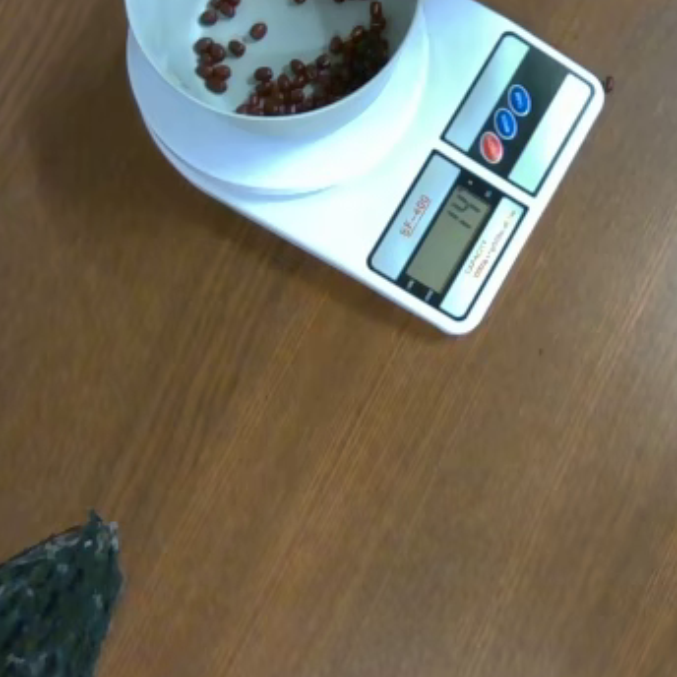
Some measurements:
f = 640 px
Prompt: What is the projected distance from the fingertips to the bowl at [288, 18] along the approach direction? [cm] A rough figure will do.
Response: About 26 cm.

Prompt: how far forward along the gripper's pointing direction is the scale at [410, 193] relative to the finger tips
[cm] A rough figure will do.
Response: About 24 cm.

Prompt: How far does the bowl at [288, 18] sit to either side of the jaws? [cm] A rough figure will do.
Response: Left: 6 cm.

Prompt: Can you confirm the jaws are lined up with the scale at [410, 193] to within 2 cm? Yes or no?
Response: Yes.

